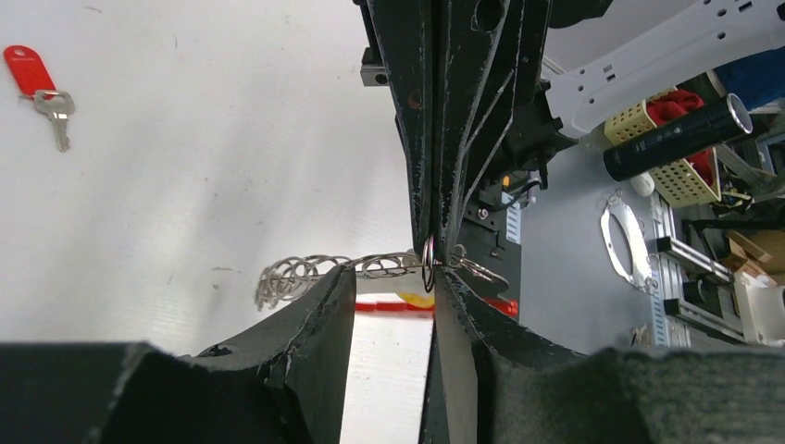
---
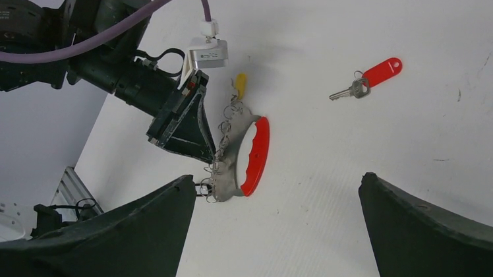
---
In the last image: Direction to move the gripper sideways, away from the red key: left.
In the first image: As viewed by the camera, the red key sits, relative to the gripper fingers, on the left.
